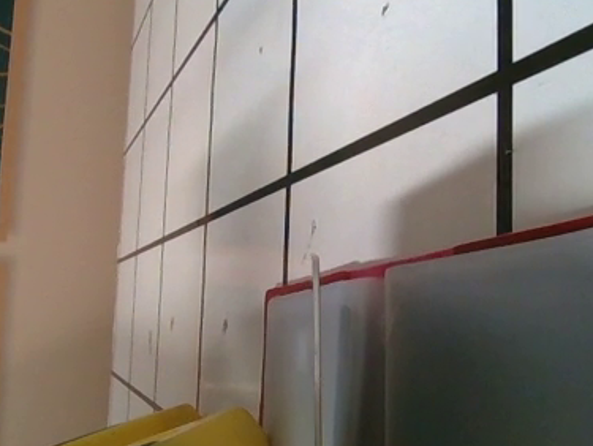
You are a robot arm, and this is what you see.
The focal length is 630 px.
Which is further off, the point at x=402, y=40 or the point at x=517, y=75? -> the point at x=402, y=40
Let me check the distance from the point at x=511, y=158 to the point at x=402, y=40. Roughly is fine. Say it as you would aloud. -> fifty-one millimetres
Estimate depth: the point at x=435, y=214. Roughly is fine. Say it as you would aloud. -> one hundred twenty-seven millimetres
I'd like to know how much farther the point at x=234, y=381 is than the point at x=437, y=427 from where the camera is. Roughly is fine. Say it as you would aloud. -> one hundred thirty-nine millimetres
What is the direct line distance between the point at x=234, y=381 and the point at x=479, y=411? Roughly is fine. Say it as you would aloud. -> one hundred fifty-nine millimetres
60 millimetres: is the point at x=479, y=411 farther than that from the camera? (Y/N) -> Y
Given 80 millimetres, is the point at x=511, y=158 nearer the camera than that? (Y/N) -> N
